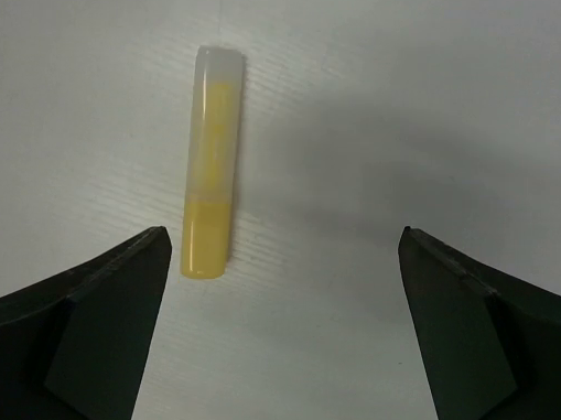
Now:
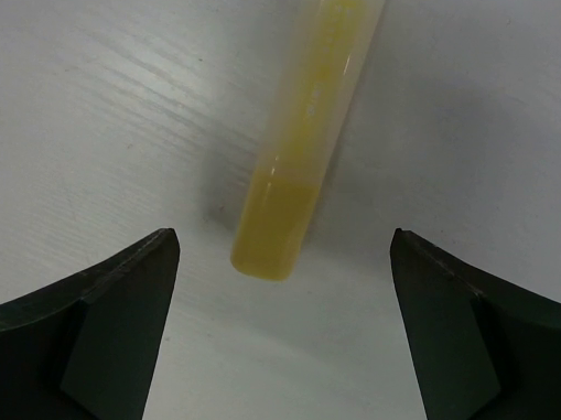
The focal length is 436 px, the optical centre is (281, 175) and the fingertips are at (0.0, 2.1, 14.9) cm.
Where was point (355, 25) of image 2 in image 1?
[227, 100]
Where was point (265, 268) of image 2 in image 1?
[203, 269]
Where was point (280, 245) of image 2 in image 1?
[211, 249]
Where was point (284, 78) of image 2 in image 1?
[193, 137]
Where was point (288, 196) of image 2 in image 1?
[211, 213]
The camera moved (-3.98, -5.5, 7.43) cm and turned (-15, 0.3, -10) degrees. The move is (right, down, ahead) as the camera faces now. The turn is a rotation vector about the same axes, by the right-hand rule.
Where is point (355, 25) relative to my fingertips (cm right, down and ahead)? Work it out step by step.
Same point in image 1: (227, 100)
Lens distortion: small
With the camera's turn undone = (227, 100) rotated by (15, -0.3, 10) degrees = (245, -35)
Shift in x = 245 - 355 = -110 px
Pixels from centre = 245 - 281 = -36 px
Depth = (focal length * move right - pixels from centre * move ahead) / shift = (436 * (-3.98) - (-36) * 7.43) / (-110) = (-1735.28 - (-267.48)) / (-110) = -1467.8 / (-110) = 13.3 cm
Right of the camera = (x - centre x) * depth / focal length = (355 - 281) * 13.3 / 436 = 2.3 cm
Down from the camera = (y - centre y) * depth / focal length = (25 - 175) * 13.3 / 436 = -4.6 cm
Offset = (right, down, depth) - fingertips = (2.3, -4.6, 13.3) - (0.0, 2.1, 14.9) = (2.3, -6.7, -1.6) cm
Between the fingers? no
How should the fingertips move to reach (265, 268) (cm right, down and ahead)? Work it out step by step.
Same point in image 1: (203, 269)
Lens distortion: small
With the camera's turn undone = (203, 269) rotated by (15, -0.3, 10) degrees = (197, 139)
Shift in y = 139 - 268 = -129 px
Pixels from centre = 139 - 175 = -36 px
Depth = (focal length * move down - pixels from centre * move ahead) / shift = (436 * (-5.5) - (-36) * 7.43) / (-129) = (-2398 - (-267.48)) / (-129) = -2130.52 / (-129) = 16.5 cm
Right of the camera = (x - centre x) * depth / focal length = (265 - 281) * 16.5 / 436 = -0.6 cm
Down from the camera = (y - centre y) * depth / focal length = (268 - 175) * 16.5 / 436 = 3.5 cm
Offset = (right, down, depth) - fingertips = (-0.6, 3.5, 16.5) - (0.0, 2.1, 14.9) = (-0.6, 1.4, 1.6) cm
Between the fingers? no
